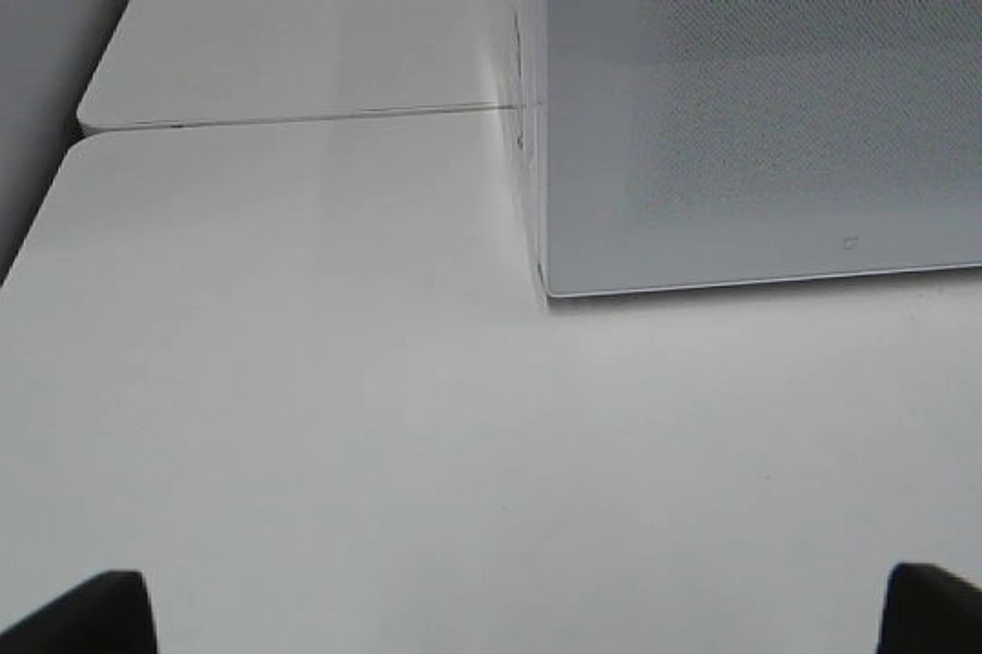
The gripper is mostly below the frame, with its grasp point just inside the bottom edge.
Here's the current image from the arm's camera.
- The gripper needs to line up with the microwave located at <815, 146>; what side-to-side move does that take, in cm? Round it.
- 16 centimetres to the right.
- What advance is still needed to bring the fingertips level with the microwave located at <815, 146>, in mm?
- That'd be 377 millimetres.
